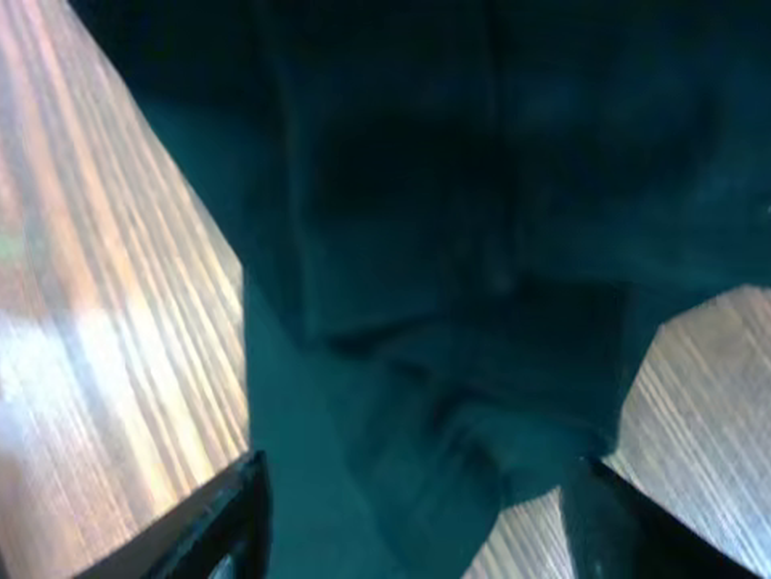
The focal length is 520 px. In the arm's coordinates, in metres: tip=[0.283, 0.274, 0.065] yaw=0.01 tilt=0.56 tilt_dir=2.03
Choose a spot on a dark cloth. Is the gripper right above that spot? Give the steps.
Dark cloth: at (495, 176)
Where the gripper would land: (489, 413)
Error right in the image ≈ 0.004 m
Error up in the image ≈ 0.075 m
Image right, in the arm's axes = (cos(yaw), sin(yaw)) = (cos(0.01), sin(0.01)) = (1.000, 0.010)
Image up, in the arm's axes = (-sin(yaw), cos(yaw)) = (-0.010, 1.000)
Move = error right × image right + error up × image up = 0.004 × (1.000, 0.010) + 0.075 × (-0.010, 1.000) = (0.003, 0.075) m
Goal = tip + move = (0.283, 0.274) + (0.003, 0.075) = (0.286, 0.349) m
Length of the move = √(0.003² + 0.075²) = 0.075 m
Lined up (within 0.02 m)? 0.075 ≥ 0.02, so no
